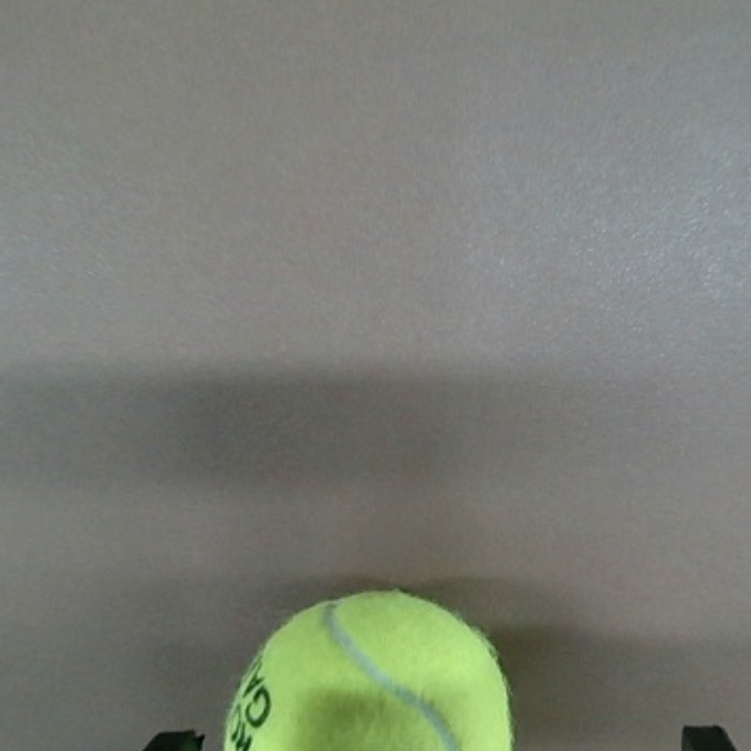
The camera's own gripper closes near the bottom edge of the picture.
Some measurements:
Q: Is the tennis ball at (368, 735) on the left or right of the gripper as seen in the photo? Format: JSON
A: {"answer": "left"}
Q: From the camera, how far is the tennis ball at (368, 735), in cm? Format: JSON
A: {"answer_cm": 16.5}
